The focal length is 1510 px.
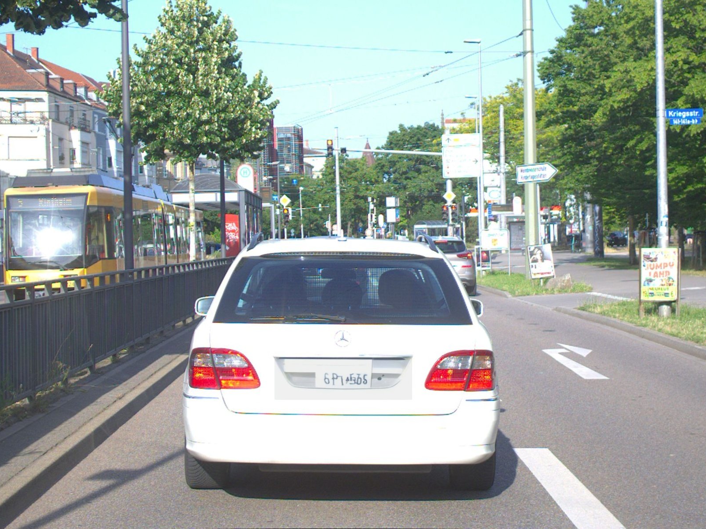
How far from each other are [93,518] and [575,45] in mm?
55626

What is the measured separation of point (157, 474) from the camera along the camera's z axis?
9.49 m

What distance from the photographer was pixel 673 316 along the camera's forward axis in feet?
81.3

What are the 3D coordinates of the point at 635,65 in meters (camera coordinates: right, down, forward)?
(8.36, -5.87, 44.97)

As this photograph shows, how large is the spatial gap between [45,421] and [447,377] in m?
4.30

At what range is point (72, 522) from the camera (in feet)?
25.9

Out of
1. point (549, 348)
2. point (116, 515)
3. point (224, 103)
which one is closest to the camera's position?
point (116, 515)

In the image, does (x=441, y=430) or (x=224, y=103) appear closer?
(x=441, y=430)

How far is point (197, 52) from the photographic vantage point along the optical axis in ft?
95.0

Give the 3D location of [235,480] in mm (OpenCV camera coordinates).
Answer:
(-680, 1243, 8741)

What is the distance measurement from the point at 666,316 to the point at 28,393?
15707mm

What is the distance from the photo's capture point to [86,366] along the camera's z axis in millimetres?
13535

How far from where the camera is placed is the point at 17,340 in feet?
35.4

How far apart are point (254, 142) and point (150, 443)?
18.8 metres

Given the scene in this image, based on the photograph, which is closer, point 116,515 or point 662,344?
point 116,515

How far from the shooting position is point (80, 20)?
37.8 feet

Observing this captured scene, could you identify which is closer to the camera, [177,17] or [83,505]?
[83,505]

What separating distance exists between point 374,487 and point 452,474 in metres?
1.27

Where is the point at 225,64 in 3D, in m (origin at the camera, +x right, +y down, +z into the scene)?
(-2.44, -3.81, 28.88)

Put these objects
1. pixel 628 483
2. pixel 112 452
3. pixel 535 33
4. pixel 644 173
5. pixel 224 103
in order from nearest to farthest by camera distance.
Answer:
1. pixel 628 483
2. pixel 112 452
3. pixel 224 103
4. pixel 535 33
5. pixel 644 173

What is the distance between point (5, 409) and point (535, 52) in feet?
127

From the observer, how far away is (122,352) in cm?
1554

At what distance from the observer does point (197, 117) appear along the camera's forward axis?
94.5 feet
